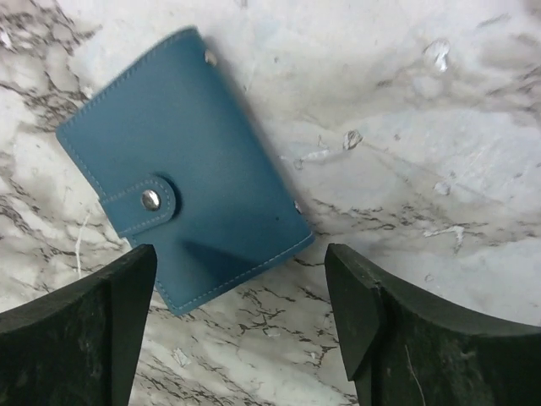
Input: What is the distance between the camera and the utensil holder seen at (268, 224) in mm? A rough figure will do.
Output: Not in frame
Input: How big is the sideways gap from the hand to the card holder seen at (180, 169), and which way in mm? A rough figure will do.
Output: Left: 26 millimeters
